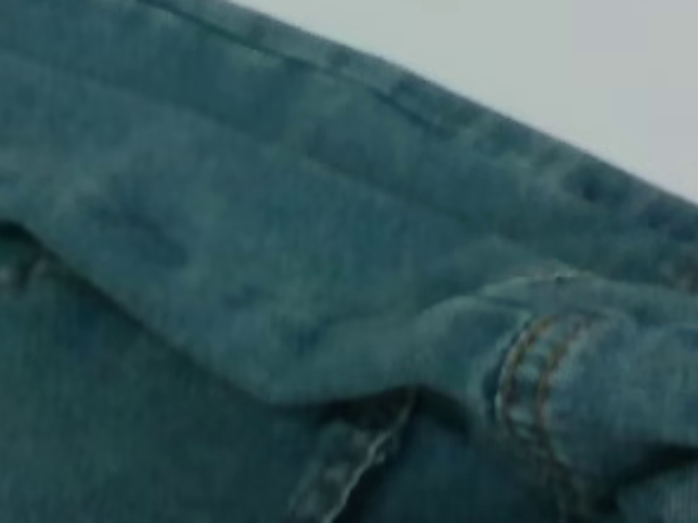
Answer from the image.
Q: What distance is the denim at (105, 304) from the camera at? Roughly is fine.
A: The depth is 30 centimetres.
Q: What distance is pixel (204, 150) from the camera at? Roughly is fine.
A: The depth is 32 centimetres.
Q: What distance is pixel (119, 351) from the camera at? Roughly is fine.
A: The depth is 29 centimetres.
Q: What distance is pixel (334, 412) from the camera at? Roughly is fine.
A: The depth is 27 centimetres.
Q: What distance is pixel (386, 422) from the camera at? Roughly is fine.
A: The depth is 27 centimetres.
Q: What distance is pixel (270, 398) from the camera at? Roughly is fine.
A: The depth is 27 centimetres.
